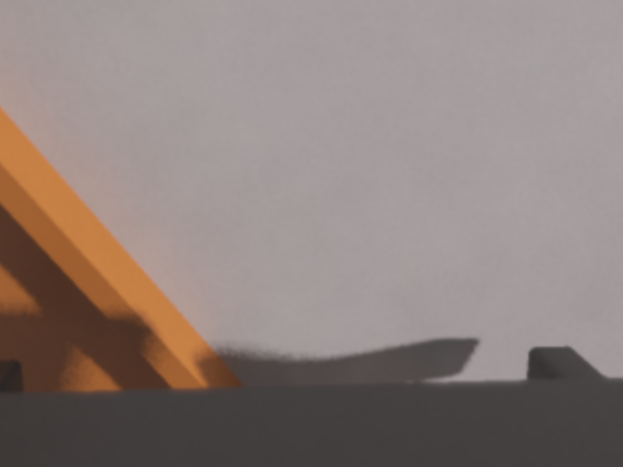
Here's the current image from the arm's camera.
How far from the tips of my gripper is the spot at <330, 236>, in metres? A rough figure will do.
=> 0.03 metres
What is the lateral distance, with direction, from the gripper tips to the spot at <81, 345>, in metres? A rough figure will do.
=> 0.04 metres to the left
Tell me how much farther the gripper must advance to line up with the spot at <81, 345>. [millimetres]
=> 13 millimetres
